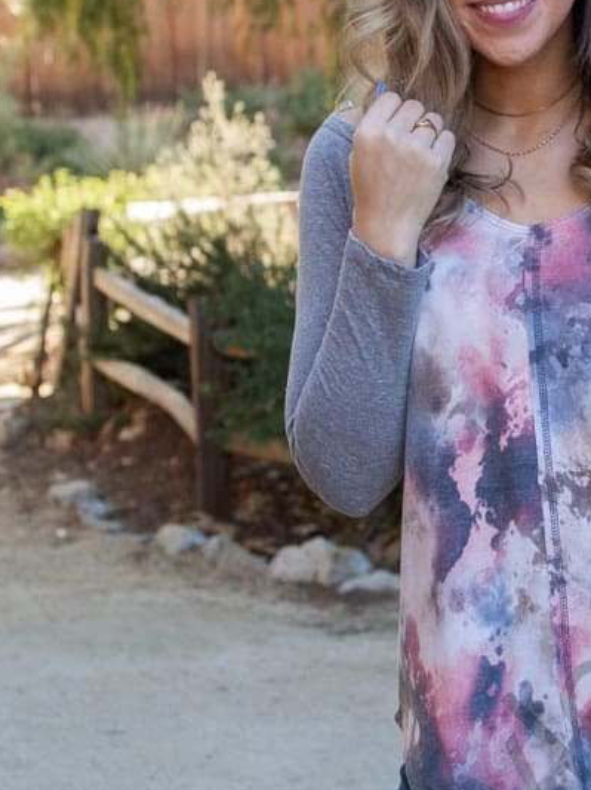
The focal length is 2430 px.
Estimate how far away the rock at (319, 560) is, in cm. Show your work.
Edge pixels: (273, 557), (369, 571)
Physical size ≈ 34.9 cm
Apparent size = √((369 − 273)² + (571 − 557)²) = 97 px
Depth = focal length × physical size ÷ apparent size = 2430 × 34.9 ÷ 97 = 874.3 cm
